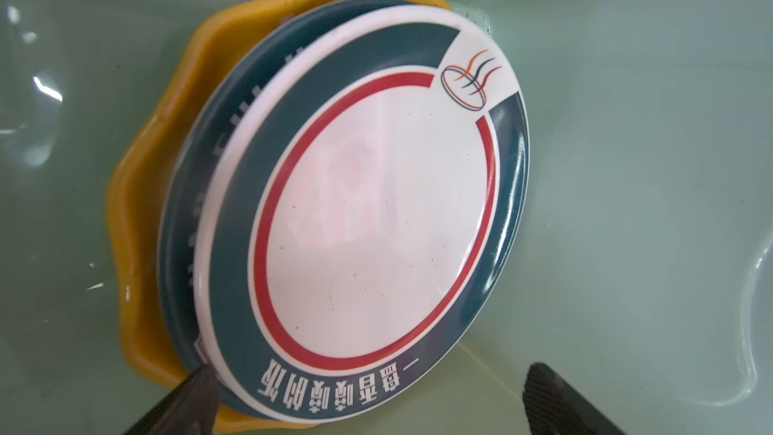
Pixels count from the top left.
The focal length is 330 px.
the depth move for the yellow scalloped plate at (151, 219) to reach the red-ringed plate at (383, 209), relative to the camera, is farther
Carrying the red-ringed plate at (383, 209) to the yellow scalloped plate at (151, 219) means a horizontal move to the left in the frame.
